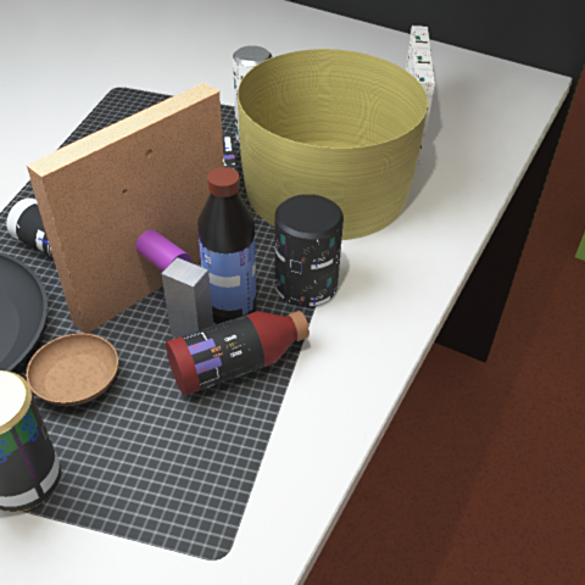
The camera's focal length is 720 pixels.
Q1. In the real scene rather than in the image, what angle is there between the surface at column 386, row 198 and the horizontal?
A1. 87°.

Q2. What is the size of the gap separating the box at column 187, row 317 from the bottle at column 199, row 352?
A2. 1 centimeter.

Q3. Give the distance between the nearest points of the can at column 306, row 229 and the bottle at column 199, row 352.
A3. 4 centimeters.

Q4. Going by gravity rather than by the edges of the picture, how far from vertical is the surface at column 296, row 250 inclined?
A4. 0°.

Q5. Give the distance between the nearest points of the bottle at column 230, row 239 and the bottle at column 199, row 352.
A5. 2 centimeters.

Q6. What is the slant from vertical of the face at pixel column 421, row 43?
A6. 89°.

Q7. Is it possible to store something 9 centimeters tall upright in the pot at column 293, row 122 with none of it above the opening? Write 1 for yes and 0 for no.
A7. 1

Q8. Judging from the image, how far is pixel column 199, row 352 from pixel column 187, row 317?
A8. 6 centimeters.

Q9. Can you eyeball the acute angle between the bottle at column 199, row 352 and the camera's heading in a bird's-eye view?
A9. 63°.

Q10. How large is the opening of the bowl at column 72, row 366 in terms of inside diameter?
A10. 8 centimeters.

